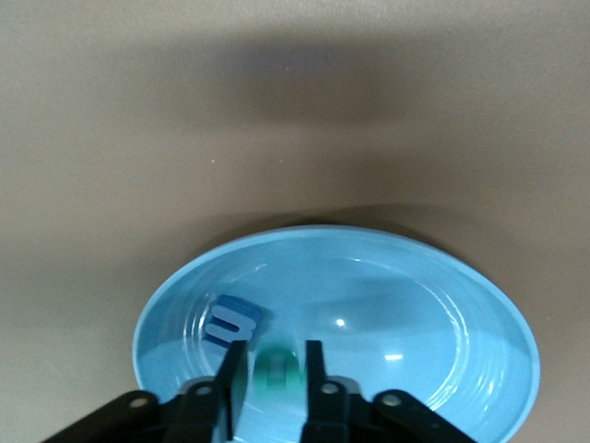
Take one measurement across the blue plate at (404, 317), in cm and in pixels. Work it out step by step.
Actual size ≈ 17.8 cm
Edges: (135, 334), (531, 334)
Size in pixels = 531 − 135 = 396 px
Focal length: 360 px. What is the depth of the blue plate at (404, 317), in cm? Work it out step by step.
Depth = focal length × actual size ÷ size in pixels = 360 × 17.8 ÷ 396 = 16.2 cm
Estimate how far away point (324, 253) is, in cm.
16.0
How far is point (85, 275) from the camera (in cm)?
18.5
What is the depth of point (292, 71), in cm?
13.0
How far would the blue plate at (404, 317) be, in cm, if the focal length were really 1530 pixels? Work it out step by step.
Depth = focal length × actual size ÷ size in pixels = 1530 × 17.8 ÷ 396 = 68.8 cm
